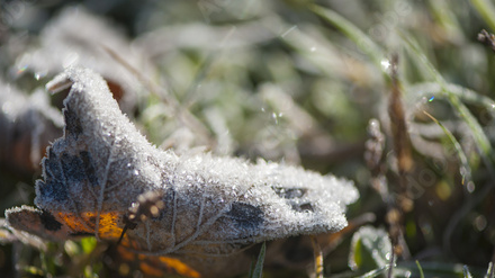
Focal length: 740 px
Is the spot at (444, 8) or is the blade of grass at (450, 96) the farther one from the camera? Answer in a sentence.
The spot at (444, 8) is deeper.
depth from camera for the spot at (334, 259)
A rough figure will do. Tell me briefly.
Estimated at 19 centimeters.
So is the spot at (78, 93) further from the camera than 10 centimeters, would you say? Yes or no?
Yes.
